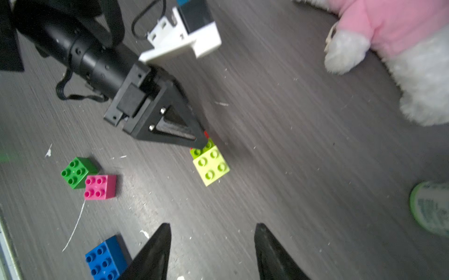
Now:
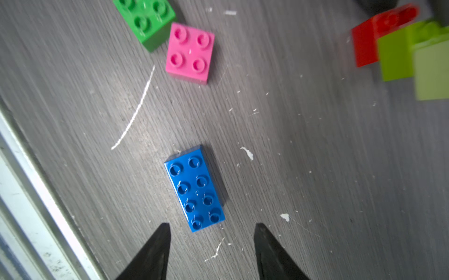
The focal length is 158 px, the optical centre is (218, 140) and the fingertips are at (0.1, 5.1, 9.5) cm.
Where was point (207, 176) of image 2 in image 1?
[110, 259]
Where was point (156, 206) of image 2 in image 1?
out of view
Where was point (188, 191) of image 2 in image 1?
[98, 271]
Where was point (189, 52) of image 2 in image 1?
[95, 187]
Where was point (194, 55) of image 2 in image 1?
[97, 188]
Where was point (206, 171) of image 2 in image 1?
[109, 255]
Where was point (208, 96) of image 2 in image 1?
[116, 203]
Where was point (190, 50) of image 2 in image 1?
[96, 186]
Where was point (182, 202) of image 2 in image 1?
out of view
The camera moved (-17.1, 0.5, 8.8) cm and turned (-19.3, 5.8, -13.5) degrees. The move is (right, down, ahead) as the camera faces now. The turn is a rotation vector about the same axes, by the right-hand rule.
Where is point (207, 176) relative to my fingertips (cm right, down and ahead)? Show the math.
Match in image 1: (110, 259)
Lens distortion: small
With the camera's turn undone = (110, 259) rotated by (19.3, -5.8, 13.5) degrees = (86, 170)
Parallax in x = 86 − 207 = -121 px
Pixels from centre = 86 − 218 = -132 px
Depth = (focal length × move right − pixels from centre × move ahead) ÷ parallax = (158 × (-17.1) − (-132) × 8.8) ÷ (-121) = (-2701.8 − (-1161.6)) ÷ (-121) = -1540.2 ÷ (-121) = 12.7 cm
Right of the camera ≈ -0.9 cm
Down from the camera ≈ 2.7 cm
Offset = (right, down, depth) − fingertips = (-0.9, 2.7, 12.7) − (0.1, 5.1, 9.5) = (-1.0, -2.4, 3.2) cm
Is that point where the fingertips would close? no
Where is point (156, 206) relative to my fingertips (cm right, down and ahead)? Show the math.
Match in image 1: out of view, so can't triangulate
Depth ≈ 15.0 cm
Right of the camera ≈ -5.8 cm
Down from the camera ≈ 5.8 cm
Offset = (right, down, depth) − fingertips = (-5.8, 5.8, 15.0) − (0.1, 5.1, 9.5) = (-5.9, 0.7, 5.5) cm
Is that point where the fingertips would close? no
